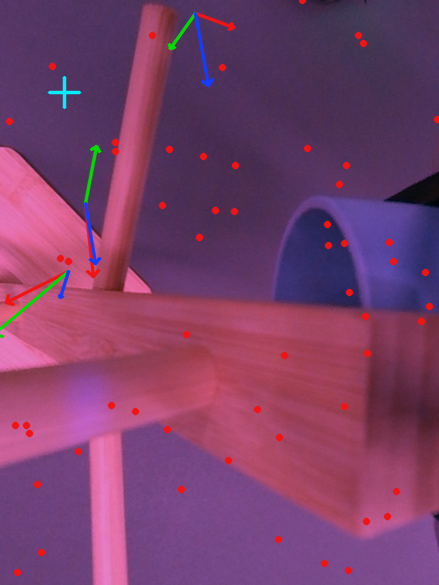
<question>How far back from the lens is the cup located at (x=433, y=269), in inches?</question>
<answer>3.8</answer>
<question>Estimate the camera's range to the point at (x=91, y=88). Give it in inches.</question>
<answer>14.8</answer>
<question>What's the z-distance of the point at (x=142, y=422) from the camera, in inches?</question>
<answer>2.6</answer>
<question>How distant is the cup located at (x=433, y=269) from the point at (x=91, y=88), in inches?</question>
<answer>13.7</answer>
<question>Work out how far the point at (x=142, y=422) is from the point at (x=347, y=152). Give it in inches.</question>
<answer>20.2</answer>
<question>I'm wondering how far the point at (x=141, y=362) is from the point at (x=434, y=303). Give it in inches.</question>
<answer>2.4</answer>
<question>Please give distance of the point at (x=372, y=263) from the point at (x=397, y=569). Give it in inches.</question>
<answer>25.7</answer>
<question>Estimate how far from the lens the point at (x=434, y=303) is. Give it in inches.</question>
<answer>3.7</answer>
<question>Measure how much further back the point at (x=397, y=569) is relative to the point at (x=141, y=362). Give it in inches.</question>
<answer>20.7</answer>
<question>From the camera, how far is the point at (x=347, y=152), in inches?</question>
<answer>20.7</answer>
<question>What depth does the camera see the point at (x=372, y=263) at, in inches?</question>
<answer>3.8</answer>
